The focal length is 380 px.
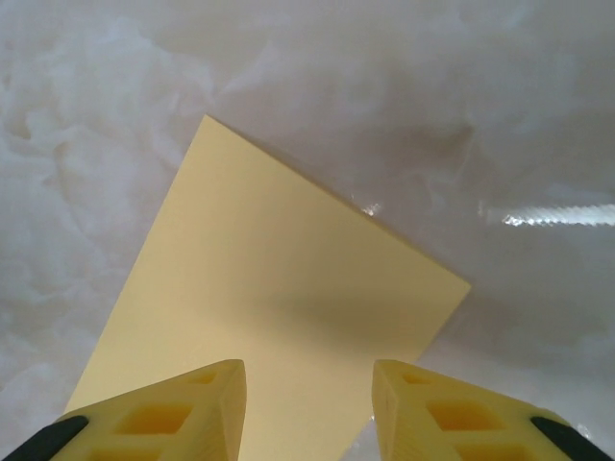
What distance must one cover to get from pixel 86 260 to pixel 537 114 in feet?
0.502

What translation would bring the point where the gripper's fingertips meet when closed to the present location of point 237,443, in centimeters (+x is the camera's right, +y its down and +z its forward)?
(-1.7, 1.3, -0.6)

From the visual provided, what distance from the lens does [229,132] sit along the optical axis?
0.386 feet

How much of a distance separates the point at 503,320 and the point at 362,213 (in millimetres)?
48

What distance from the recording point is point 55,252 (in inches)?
5.67

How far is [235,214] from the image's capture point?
12.0 cm

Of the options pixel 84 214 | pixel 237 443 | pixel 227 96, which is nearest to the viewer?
pixel 237 443

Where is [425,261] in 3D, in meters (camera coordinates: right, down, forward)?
(0.033, 0.008, 0.106)

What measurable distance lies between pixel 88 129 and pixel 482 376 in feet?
0.494

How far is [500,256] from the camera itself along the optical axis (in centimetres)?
10.1

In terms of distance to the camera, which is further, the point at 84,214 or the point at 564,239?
the point at 84,214

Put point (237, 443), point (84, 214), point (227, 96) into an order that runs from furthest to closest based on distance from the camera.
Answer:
point (84, 214) > point (227, 96) > point (237, 443)

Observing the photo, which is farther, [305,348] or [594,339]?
[305,348]

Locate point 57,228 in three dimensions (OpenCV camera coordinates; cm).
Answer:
(-9.5, -0.2, 14.2)

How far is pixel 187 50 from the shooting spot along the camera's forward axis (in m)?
0.118

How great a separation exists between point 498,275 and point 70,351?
0.157 m

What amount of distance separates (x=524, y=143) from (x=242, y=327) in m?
0.098

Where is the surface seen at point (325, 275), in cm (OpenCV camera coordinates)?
(0.5, 1.2, 11.5)

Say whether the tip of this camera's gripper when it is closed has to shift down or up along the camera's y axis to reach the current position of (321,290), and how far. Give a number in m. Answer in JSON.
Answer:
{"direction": "up", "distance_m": 0.018}

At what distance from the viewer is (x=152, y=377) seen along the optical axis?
5.45 inches

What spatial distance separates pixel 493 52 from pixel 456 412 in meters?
0.086

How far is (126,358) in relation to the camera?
0.462 feet

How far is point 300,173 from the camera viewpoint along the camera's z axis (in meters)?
0.113

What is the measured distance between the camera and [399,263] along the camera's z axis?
0.355 feet

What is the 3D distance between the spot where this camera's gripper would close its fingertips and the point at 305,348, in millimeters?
26

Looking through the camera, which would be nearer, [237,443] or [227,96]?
[237,443]

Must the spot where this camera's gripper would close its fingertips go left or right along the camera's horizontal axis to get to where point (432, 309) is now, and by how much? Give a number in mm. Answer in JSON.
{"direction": "right", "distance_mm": 35}
